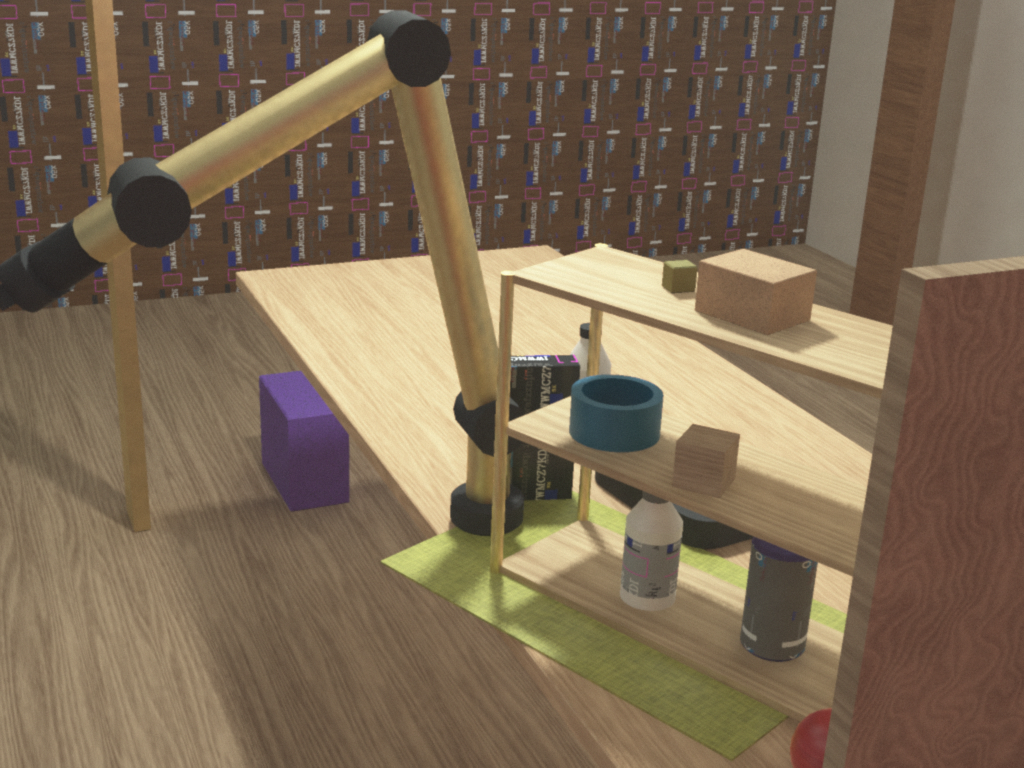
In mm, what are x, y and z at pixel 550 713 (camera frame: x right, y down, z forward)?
(69, 588, 2338)

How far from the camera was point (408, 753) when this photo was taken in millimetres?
2220

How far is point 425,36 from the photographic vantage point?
1303mm

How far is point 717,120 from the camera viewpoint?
4.904 m

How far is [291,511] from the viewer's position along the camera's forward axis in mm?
2997

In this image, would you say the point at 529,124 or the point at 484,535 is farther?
the point at 529,124

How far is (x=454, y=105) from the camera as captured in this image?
176.47 inches

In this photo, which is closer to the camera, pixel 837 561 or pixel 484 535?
pixel 837 561

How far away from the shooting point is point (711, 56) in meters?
4.795

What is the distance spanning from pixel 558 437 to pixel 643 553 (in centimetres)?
15.0

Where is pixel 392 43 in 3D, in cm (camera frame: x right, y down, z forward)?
(-11.8, -33.6, 129.4)

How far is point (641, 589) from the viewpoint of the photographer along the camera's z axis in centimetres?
138.7

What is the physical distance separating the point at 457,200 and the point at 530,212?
3379 millimetres

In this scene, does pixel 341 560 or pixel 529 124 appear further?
pixel 529 124

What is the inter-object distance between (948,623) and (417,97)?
0.771 meters

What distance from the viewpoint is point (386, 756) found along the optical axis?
221.0 cm

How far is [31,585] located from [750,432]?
5.175 feet
